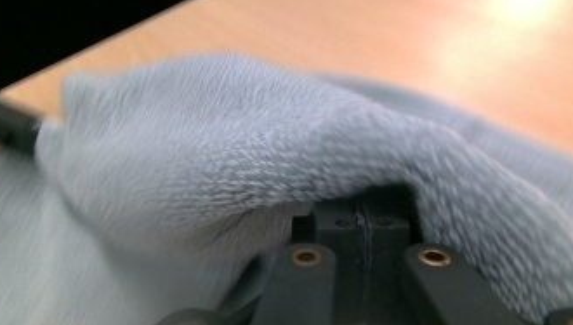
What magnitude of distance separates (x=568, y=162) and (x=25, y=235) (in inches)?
12.51

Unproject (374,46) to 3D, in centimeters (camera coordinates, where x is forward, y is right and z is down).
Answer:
(32.4, 7.6, -10.0)

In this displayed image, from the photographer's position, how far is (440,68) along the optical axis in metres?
0.285

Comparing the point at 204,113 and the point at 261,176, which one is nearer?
the point at 261,176

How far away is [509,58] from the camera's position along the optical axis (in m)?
0.275

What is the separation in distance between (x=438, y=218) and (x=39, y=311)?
21.4 cm

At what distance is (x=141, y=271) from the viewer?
0.634 ft

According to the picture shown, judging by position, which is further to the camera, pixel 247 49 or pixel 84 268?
pixel 247 49

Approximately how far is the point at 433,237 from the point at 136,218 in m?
0.127

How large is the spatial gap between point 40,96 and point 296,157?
39.1cm

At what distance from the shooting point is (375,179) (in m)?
0.088

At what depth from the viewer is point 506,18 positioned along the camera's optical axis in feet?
1.025

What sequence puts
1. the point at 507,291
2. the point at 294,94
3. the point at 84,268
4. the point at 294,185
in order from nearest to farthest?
the point at 507,291
the point at 294,185
the point at 294,94
the point at 84,268

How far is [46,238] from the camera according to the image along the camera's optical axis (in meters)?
0.229

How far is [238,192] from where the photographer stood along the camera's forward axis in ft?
0.358

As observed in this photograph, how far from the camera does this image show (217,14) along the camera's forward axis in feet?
1.421

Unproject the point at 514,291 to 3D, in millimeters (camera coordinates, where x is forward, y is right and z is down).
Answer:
(68, 43, 24)

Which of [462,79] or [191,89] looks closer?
[191,89]

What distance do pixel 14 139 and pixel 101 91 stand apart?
0.259ft

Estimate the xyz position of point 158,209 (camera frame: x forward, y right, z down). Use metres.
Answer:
(0.143, -0.047, 0.017)

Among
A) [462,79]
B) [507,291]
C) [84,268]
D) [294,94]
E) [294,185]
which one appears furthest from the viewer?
[462,79]

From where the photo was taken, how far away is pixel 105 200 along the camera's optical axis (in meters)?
0.181

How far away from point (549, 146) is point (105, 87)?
257 millimetres
